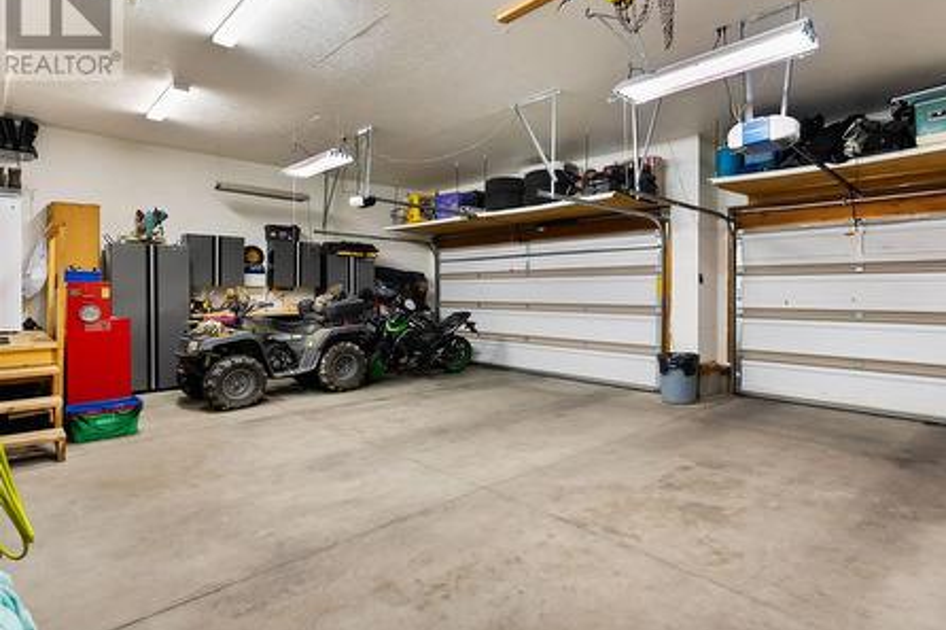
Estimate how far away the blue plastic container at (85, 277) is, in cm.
401.0
